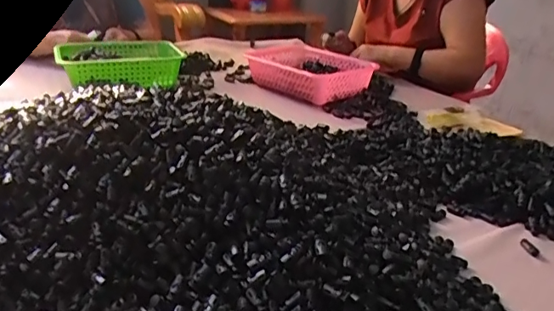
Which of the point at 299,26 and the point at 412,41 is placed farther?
the point at 299,26

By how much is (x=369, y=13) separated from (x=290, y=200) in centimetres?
107.5

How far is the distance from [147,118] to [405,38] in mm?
995

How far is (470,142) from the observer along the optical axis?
0.879 meters

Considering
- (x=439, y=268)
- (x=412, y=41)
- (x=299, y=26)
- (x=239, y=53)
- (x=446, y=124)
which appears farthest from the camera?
(x=299, y=26)

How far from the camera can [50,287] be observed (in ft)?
1.710

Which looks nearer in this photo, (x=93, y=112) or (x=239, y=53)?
(x=93, y=112)

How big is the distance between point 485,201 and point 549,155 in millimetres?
281

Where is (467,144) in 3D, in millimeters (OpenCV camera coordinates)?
(335, -20, 870)

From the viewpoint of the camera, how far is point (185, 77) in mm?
1298

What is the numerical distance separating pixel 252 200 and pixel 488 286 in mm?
303

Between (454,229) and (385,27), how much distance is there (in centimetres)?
86.9

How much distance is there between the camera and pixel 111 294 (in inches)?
20.51

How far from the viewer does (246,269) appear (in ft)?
1.702

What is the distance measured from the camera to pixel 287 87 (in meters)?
1.171

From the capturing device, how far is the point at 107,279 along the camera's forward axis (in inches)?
20.72

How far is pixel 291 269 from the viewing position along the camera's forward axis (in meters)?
0.512

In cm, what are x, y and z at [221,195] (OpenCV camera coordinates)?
(-6.4, 4.6, 57.4)

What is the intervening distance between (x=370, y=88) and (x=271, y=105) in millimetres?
240

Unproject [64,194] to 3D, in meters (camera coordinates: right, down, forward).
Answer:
(-0.249, 0.045, 0.580)

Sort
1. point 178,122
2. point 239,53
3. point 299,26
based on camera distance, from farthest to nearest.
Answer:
point 299,26 → point 239,53 → point 178,122

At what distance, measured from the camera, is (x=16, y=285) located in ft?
1.719

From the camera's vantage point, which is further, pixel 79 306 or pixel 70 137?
pixel 70 137
